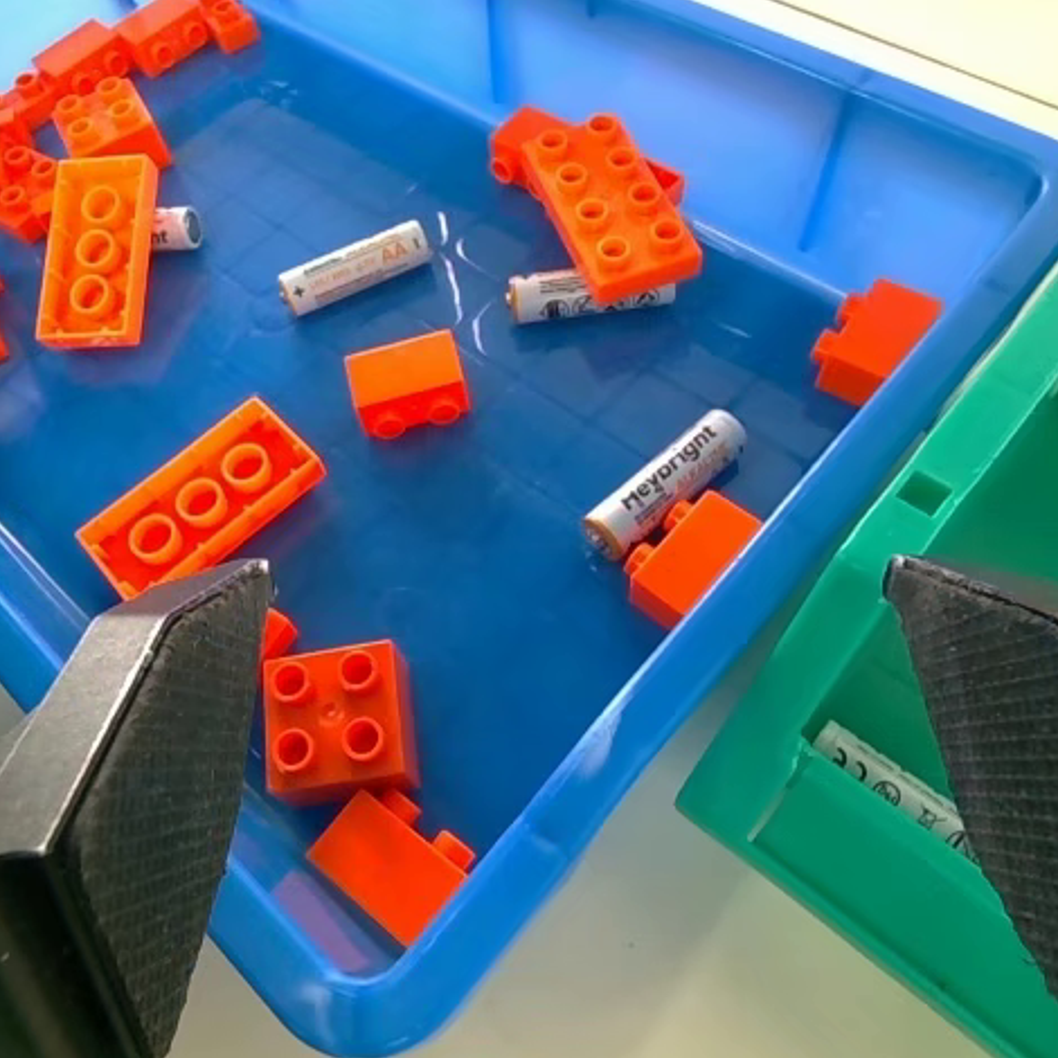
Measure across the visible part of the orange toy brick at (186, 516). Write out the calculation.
Real size ≈ 5.9 cm
Edge pixels: (108, 577), (294, 434)
Size in the image = √((294 − 108)² + (577 − 434)²) = 235 px
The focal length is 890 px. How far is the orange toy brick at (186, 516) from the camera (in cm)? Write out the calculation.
Distance = focal length × real size / size in the image = 890 × 5.9 / 235 = 22.3 cm
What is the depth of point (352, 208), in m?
0.287
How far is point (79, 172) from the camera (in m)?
0.279
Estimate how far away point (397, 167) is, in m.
0.292
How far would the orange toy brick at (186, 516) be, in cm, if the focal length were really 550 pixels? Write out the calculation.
Distance = focal length × real size / size in the image = 550 × 5.9 / 235 = 13.8 cm
